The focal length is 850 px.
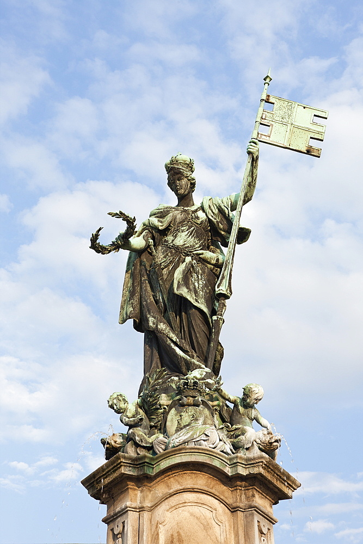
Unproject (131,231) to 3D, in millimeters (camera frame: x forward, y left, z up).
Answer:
(12938, 751, 615)

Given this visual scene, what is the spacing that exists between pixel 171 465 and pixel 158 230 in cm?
438

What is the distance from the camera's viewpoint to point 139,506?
415 inches

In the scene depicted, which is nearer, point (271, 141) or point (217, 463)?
point (217, 463)

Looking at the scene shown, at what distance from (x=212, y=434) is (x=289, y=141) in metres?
5.20

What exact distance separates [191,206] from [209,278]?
1.45m

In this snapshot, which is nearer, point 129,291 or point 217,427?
point 217,427

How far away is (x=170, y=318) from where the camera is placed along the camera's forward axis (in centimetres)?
1289

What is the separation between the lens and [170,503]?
1047cm

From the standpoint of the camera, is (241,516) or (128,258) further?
(128,258)

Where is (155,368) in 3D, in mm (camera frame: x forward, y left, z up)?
(12578, 385, -1416)

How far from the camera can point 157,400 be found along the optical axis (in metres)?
11.7

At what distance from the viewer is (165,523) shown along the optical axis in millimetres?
10344

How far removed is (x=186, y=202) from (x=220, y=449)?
15.6 ft

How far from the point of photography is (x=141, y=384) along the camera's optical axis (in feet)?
41.1

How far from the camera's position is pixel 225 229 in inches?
539

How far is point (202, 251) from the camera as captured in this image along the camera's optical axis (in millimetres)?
13430

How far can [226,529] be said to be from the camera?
10312mm

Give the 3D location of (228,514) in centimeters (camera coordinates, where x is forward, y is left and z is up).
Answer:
(1043, -58, -296)

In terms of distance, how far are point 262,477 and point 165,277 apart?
3808 mm

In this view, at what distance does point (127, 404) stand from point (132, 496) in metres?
1.47
